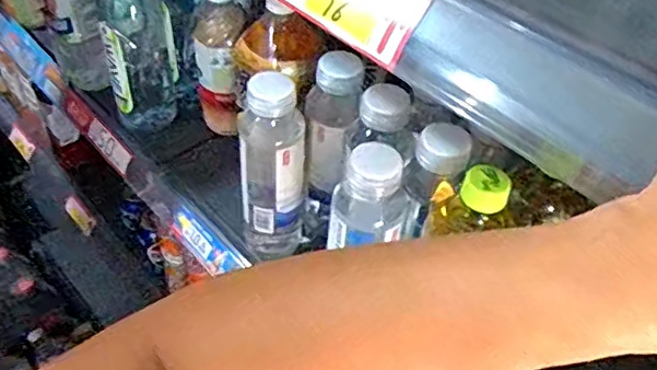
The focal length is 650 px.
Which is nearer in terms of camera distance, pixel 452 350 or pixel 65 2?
pixel 452 350

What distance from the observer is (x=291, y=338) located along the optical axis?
268 mm

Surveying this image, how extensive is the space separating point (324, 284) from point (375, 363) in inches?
1.47

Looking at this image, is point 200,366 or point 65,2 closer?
point 200,366

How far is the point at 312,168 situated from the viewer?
24.12 inches

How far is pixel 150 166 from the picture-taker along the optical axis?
0.80m

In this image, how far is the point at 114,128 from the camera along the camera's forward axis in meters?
0.80

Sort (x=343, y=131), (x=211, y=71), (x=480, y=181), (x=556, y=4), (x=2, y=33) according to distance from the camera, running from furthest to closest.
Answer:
1. (x=2, y=33)
2. (x=211, y=71)
3. (x=343, y=131)
4. (x=480, y=181)
5. (x=556, y=4)

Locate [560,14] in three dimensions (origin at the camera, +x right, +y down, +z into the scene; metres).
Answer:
(0.133, -0.098, 0.372)

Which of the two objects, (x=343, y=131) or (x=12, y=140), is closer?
(x=343, y=131)

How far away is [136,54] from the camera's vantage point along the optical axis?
2.343ft

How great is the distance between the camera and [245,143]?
1.807 feet

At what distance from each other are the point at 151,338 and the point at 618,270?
7.33 inches

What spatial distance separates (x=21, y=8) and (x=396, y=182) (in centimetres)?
69.7

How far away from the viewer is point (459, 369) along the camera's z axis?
25.3cm

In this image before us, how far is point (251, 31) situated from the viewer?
2.130 feet

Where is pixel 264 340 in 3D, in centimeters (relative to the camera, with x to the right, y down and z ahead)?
(-2.7, 6.5, 27.0)

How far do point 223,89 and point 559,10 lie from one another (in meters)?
0.43

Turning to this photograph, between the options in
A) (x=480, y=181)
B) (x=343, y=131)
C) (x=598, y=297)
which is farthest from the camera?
(x=343, y=131)

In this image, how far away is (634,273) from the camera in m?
0.21

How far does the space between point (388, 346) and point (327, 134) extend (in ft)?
1.11

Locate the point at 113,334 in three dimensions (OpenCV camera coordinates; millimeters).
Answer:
(-95, 66, 284)
